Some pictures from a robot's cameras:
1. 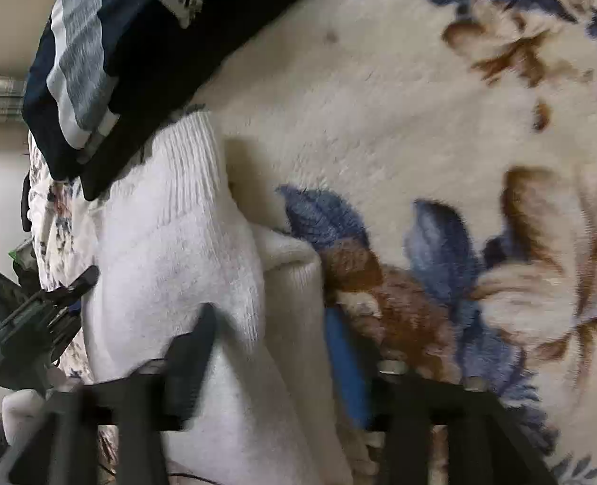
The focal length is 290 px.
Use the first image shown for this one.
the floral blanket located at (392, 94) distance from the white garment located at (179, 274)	5.8in
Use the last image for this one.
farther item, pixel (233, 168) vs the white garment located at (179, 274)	Pixel (233, 168)
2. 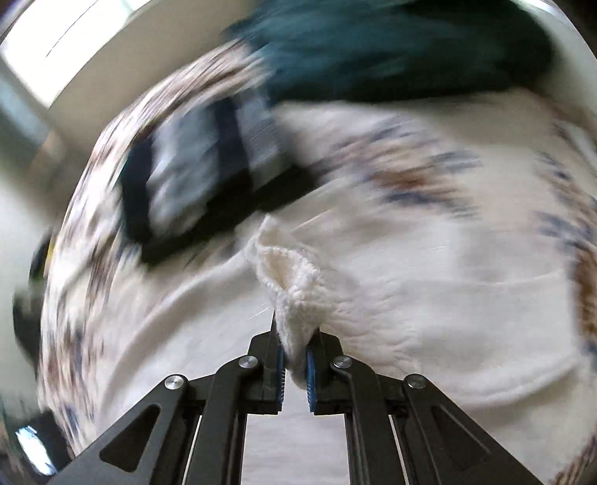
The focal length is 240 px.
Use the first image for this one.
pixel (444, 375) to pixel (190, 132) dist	7.8in
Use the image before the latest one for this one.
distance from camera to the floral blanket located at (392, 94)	5.4in
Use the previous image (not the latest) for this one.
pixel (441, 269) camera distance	5.4in
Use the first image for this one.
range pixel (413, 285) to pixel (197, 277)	4.4in
